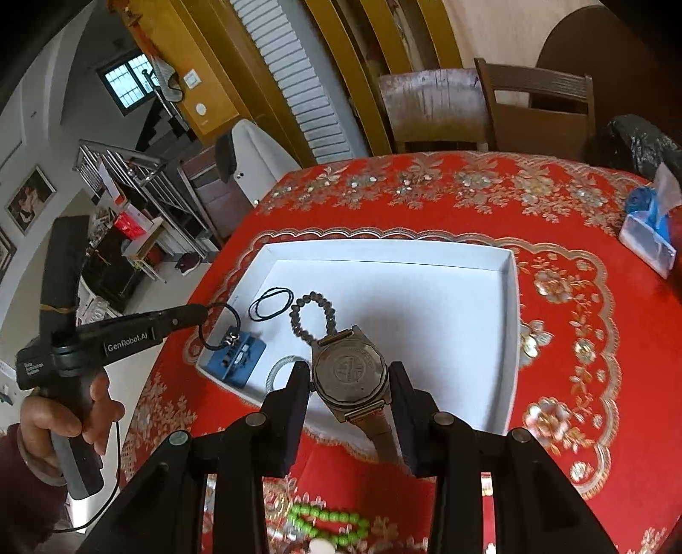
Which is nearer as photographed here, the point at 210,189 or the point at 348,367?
the point at 348,367

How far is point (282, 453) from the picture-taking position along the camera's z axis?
0.216 ft

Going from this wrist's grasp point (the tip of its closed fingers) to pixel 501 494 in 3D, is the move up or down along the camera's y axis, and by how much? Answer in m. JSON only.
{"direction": "down", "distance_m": 0.017}

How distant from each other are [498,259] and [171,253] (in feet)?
10.666

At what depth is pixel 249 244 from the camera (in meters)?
0.467

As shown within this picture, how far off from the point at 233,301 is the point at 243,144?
677 millimetres

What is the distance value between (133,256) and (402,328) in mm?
2750

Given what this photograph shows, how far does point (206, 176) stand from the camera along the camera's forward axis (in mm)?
849

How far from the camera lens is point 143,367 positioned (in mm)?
1667

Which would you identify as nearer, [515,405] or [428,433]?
[428,433]

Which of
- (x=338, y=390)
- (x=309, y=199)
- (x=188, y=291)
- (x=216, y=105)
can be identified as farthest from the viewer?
(x=188, y=291)

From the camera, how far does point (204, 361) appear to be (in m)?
0.300

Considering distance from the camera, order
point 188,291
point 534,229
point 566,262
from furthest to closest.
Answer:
point 188,291 → point 534,229 → point 566,262

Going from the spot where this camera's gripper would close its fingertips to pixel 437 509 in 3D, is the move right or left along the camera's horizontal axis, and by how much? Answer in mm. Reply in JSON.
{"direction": "right", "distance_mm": 21}

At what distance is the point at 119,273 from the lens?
7.699 ft

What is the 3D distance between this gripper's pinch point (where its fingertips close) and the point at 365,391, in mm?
20

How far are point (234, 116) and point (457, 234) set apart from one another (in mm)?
1073

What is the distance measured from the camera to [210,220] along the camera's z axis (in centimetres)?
99.6

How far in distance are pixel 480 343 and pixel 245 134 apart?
88.3cm

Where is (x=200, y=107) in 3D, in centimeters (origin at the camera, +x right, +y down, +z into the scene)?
(-64.9, -88.3, 81.1)

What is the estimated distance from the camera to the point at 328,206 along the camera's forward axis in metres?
0.446

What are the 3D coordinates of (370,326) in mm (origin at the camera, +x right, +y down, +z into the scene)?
(27, 25, 274)

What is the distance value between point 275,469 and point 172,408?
360mm

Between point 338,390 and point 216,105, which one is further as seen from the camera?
point 216,105

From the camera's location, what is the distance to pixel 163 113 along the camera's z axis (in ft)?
7.236

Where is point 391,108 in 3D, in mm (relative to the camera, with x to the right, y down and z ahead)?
(165, -668, 712)

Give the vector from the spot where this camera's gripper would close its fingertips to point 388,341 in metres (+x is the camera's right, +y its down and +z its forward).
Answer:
(0.043, 0.002, 0.128)
